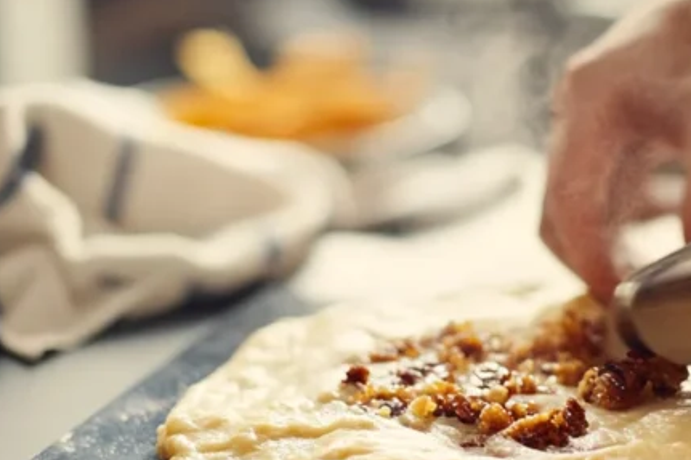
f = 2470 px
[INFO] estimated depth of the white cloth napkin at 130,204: 1.24 meters
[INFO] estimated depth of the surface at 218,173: 1.24 meters
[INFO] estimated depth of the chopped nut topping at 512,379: 0.99 meters
